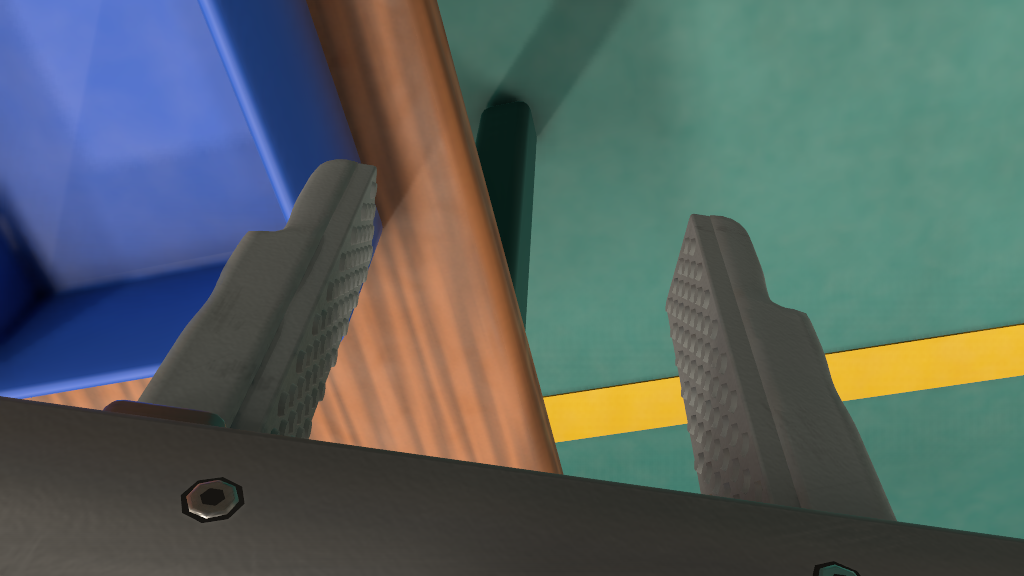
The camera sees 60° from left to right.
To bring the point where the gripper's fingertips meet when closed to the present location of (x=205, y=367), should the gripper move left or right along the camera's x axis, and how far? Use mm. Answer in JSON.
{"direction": "left", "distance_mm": 38}

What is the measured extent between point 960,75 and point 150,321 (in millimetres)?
1122

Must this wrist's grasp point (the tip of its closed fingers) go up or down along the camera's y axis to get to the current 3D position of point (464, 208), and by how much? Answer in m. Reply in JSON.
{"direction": "up", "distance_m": 0.031}

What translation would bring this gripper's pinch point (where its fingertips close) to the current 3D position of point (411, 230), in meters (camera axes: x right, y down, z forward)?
(-0.055, -0.020, 0.298)

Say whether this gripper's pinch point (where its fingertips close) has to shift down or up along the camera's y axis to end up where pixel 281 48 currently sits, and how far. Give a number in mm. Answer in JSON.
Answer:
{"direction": "up", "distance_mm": 87}

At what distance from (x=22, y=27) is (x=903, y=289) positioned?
1.265 m

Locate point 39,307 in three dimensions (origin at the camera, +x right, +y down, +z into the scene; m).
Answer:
(-0.248, 0.010, 0.470)

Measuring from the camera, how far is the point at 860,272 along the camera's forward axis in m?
1.351

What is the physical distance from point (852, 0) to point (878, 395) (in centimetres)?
65.1

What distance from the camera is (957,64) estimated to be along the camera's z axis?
1.181 metres

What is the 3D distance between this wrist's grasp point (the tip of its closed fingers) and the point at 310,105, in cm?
24.4

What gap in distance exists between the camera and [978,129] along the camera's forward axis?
1226 mm

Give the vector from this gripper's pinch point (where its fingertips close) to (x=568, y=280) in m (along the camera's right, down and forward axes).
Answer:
(0.085, -0.002, 1.218)

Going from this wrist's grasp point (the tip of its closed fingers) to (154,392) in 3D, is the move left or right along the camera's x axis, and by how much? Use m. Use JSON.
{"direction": "left", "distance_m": 0.042}

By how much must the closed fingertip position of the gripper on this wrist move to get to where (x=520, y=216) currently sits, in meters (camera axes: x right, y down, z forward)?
(0.006, -0.066, 0.781)

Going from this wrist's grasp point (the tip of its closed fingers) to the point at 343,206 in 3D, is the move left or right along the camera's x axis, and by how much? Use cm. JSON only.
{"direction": "left", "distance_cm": 2.9}

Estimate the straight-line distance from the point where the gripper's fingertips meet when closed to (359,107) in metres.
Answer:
0.286

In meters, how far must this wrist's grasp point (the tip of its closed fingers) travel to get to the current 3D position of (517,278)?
0.680

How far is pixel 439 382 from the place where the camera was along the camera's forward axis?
0.513 meters

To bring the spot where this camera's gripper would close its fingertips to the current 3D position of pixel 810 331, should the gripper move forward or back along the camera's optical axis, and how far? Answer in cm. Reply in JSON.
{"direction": "back", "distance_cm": 3.4}
